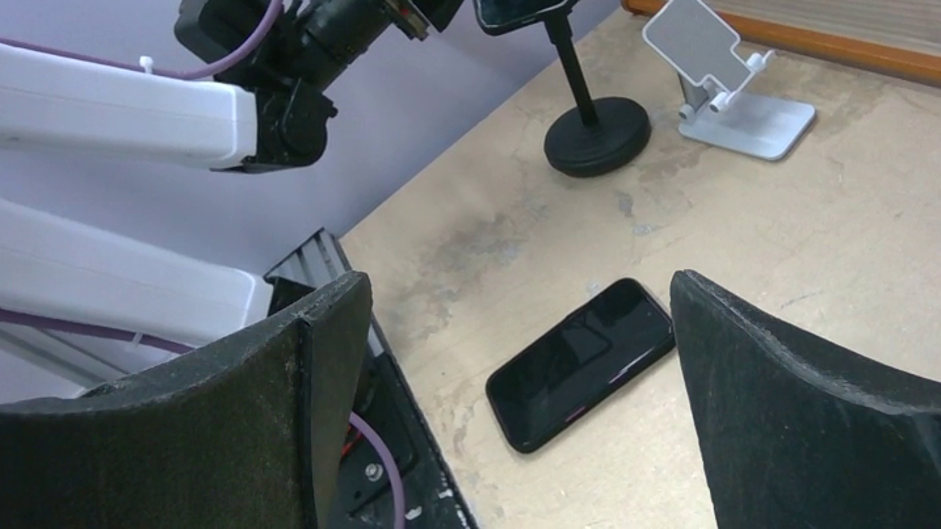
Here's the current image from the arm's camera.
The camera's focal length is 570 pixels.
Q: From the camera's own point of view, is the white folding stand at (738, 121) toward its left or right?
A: right
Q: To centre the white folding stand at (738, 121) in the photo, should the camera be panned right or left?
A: right
